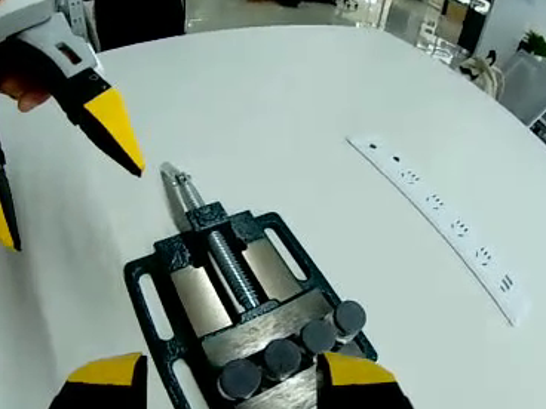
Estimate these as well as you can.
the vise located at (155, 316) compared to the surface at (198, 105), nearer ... the vise located at (155, 316)
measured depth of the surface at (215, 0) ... 367.7 cm
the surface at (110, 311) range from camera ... 19.6 cm
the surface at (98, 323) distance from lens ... 18.8 cm
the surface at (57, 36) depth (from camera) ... 13.8 cm
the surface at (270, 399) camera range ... 13.7 cm
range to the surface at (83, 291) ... 20.2 cm
